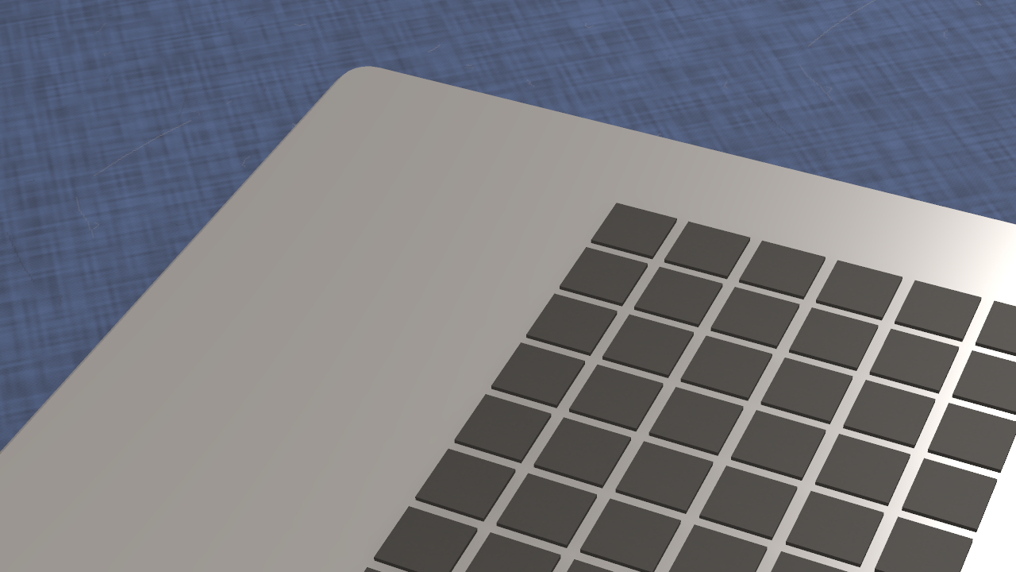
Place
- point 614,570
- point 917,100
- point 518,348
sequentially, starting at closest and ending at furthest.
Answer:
point 614,570, point 518,348, point 917,100

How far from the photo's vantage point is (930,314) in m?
0.504

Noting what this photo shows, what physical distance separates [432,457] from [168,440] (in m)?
0.058

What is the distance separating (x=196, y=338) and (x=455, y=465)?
2.97 inches

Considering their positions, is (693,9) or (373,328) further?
(693,9)

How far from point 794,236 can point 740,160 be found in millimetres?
33

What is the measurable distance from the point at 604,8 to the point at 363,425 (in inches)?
7.73

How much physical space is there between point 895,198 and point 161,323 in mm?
182

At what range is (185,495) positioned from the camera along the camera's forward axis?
0.465 metres

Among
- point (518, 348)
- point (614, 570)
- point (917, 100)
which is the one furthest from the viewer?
point (917, 100)

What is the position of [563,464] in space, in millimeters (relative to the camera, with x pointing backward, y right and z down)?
(-469, 12, 38)

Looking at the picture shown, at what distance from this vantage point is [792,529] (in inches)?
17.81

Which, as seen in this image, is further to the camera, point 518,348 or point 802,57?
point 802,57

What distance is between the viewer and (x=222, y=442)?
1.567 feet

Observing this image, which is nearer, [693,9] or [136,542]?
[136,542]

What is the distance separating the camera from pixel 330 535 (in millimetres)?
456

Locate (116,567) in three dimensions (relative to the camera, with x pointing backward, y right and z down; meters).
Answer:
(-0.450, -0.081, 0.058)

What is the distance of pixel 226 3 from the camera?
25.11 inches

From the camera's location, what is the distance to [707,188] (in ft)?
1.786

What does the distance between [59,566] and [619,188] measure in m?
0.174

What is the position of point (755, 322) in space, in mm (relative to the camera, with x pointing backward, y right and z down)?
(-503, 57, 9)

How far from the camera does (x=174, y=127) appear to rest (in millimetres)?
590

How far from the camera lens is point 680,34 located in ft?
2.034
